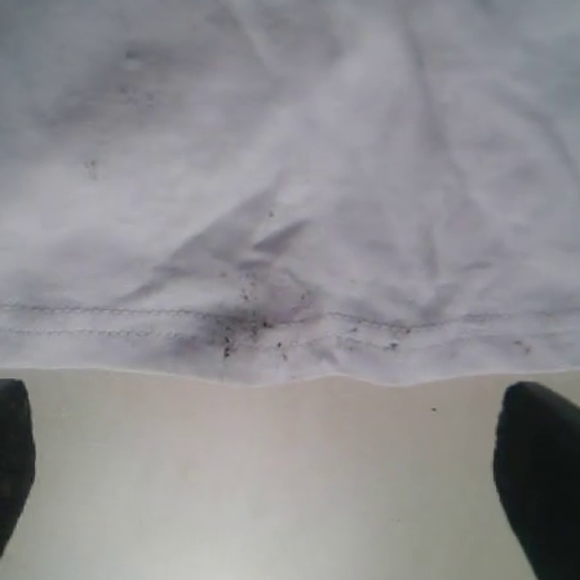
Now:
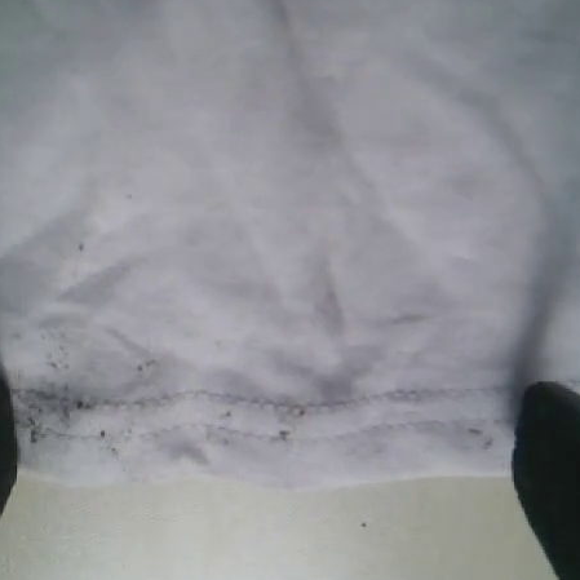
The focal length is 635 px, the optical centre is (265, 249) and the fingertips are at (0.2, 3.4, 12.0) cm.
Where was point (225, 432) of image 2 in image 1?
[352, 342]
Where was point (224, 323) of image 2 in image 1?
[359, 268]
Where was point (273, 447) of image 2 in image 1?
[385, 354]
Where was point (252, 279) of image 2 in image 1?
[381, 239]
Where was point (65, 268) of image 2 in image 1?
[259, 228]
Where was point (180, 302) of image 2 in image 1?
[330, 252]
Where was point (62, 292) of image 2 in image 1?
[255, 244]
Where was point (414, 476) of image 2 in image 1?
[474, 373]
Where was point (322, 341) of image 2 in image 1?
[423, 282]
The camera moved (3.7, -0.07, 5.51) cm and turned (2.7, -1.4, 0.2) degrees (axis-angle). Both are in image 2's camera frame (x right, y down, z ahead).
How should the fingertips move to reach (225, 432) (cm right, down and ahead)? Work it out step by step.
Same point in image 1: (352, 342)
Lens distortion: small
Corrected for the turn = (352, 342) rotated by (-2.7, 1.4, -0.2) degrees = (369, 373)
Shift in x = 369 - 225 = 144 px
Pixels from centre = 369 - 265 = 104 px
Depth = (focal length * move right - pixels from centre * move ahead) / shift = (635 * 3.7 - 104 * 5.51) / 144 = (2349.5 - 573.04) / 144 = 1776.46 / 144 = 12.3 cm
Right of the camera = (x - centre x) * depth / focal length = (225 - 265) * 12.3 / 635 = -0.8 cm
Down from the camera = (y - centre y) * depth / focal length = (432 - 249) * 12.3 / 635 = 3.5 cm
From the fingertips = (right, down, depth) - fingertips = (-0.8, 3.5, 12.3) - (0.2, 3.4, 12.0) = (-1.0, 0.1, 0.3) cm
Is that point where the fingertips would close? yes
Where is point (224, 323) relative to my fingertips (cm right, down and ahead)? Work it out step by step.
Same point in image 1: (359, 268)
Lens distortion: small
Corrected for the turn = (359, 268) rotated by (-2.7, 1.4, -0.2) degrees = (375, 298)
Shift in x = 375 - 224 = 151 px
Pixels from centre = 375 - 265 = 110 px
Depth = (focal length * move right - pixels from centre * move ahead) / shift = (635 * 3.7 - 110 * 5.51) / 151 = (2349.5 - 606.1) / 151 = 1743.4 / 151 = 11.5 cm
Right of the camera = (x - centre x) * depth / focal length = (224 - 265) * 11.5 / 635 = -0.7 cm
Down from the camera = (y - centre y) * depth / focal length = (323 - 249) * 11.5 / 635 = 1.3 cm
From the fingertips = (right, down, depth) - fingertips = (-0.7, 1.3, 11.5) - (0.2, 3.4, 12.0) = (-0.9, -2.1, -0.5) cm
Is that point where the fingertips would close? no
